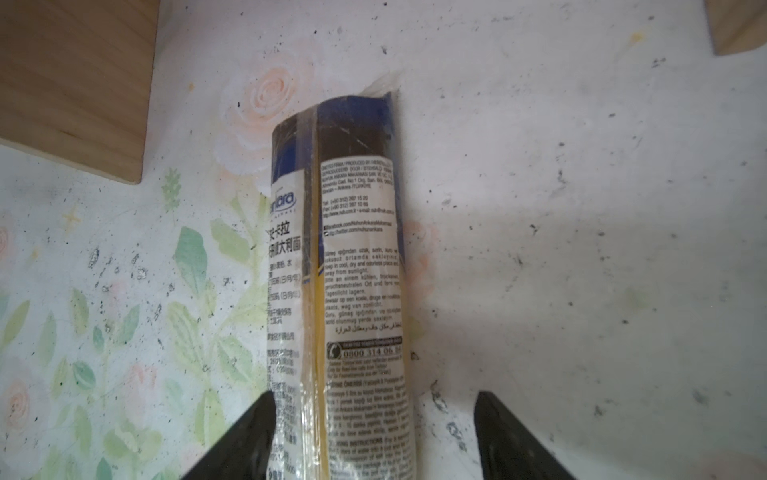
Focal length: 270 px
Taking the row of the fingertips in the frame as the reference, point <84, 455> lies below it.
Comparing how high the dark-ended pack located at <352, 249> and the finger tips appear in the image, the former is higher.
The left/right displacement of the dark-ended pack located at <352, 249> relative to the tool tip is 0.009 meters to the left.
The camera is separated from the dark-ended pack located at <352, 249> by 0.126 meters.
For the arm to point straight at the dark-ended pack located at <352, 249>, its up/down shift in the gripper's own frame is 0.032 meters up.
